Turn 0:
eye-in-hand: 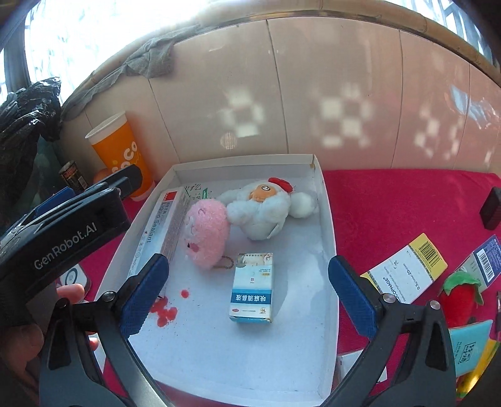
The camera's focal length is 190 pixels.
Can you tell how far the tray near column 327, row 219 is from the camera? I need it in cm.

roughly 19.3 centimeters

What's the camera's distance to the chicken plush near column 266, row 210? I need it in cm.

roughly 18.9 centimeters

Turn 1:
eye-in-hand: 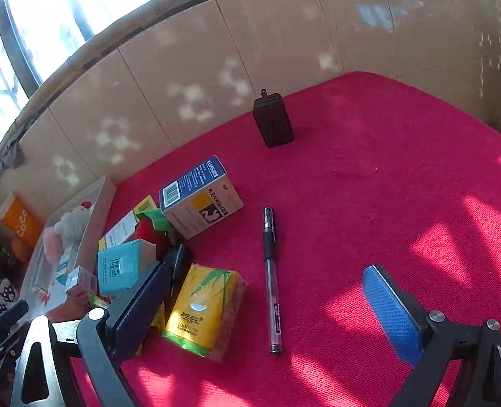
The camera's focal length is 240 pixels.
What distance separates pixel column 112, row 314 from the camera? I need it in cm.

roughly 7.0 centimeters

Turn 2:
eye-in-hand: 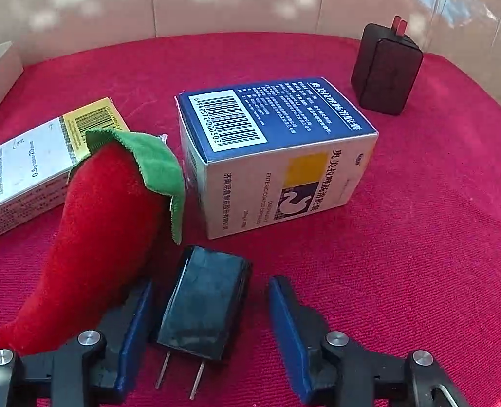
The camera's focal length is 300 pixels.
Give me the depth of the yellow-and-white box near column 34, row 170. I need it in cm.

roughly 12.9 centimeters

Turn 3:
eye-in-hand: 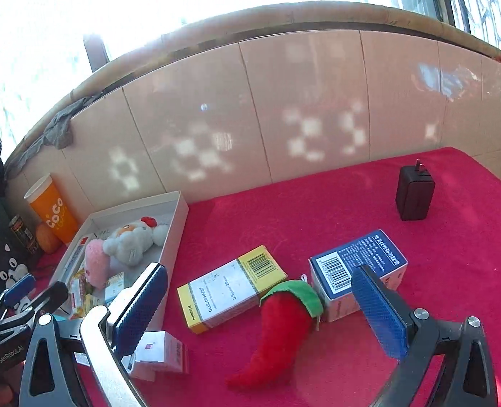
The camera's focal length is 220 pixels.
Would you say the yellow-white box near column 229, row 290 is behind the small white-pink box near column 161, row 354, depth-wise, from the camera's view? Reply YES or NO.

YES

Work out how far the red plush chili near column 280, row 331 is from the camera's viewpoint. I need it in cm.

roughly 15.7 centimeters

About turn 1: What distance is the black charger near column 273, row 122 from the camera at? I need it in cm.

roughly 30.4 centimeters

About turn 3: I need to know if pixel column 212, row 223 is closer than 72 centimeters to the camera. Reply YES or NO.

YES

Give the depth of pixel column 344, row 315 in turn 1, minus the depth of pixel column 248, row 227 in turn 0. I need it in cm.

-4.6 centimeters

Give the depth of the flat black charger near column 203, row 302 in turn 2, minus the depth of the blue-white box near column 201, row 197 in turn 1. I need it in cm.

-13.9 centimeters

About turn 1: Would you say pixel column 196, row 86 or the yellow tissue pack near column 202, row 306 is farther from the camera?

pixel column 196, row 86

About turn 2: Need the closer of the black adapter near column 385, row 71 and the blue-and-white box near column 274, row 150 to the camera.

the blue-and-white box

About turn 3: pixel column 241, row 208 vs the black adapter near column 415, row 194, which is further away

pixel column 241, row 208

